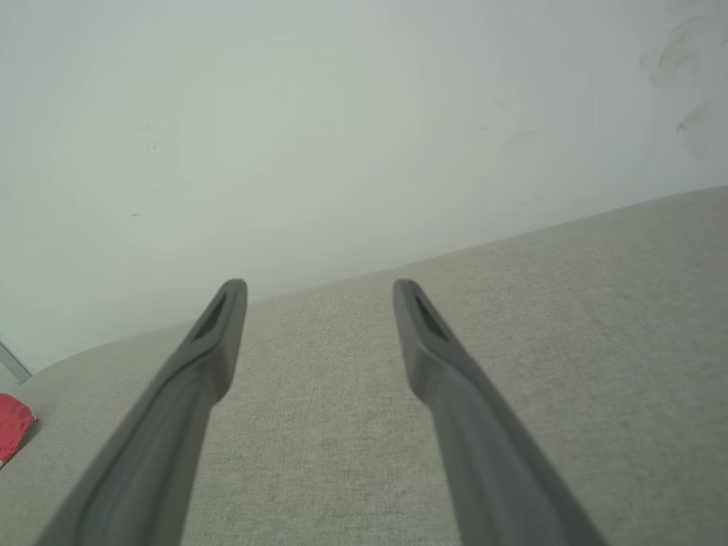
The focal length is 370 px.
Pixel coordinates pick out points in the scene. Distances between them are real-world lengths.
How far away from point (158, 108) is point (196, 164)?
105mm

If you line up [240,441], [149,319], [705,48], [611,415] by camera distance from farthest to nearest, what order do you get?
[149,319], [705,48], [240,441], [611,415]

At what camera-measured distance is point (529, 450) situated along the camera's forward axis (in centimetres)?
6.4

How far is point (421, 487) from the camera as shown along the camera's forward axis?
22.2cm

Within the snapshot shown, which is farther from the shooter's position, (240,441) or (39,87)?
(39,87)

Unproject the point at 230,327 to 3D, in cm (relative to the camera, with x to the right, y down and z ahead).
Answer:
(-3.3, 1.3, 8.7)

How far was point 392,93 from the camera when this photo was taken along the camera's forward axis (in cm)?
53.1

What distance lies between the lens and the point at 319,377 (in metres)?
0.33

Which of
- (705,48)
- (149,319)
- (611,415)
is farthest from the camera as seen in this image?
(149,319)

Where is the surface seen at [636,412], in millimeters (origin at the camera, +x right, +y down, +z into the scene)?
(157, 80, 228)

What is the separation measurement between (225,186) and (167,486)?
61.7 cm

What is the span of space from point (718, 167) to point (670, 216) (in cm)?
26.9

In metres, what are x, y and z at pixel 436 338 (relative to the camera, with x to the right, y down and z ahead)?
(0.016, 0.014, 0.085)

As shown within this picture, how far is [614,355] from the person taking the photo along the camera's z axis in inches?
10.41

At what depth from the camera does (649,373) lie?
0.807 ft

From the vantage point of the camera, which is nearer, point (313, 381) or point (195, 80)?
point (313, 381)

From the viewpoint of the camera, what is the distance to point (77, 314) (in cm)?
77.2

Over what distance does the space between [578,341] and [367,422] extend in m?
0.16

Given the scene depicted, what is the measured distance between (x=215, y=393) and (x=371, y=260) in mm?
582

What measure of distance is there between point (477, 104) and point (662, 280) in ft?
1.10

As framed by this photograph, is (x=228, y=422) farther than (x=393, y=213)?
No

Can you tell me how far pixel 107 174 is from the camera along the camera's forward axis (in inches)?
24.06

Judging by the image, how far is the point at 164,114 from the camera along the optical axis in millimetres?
559
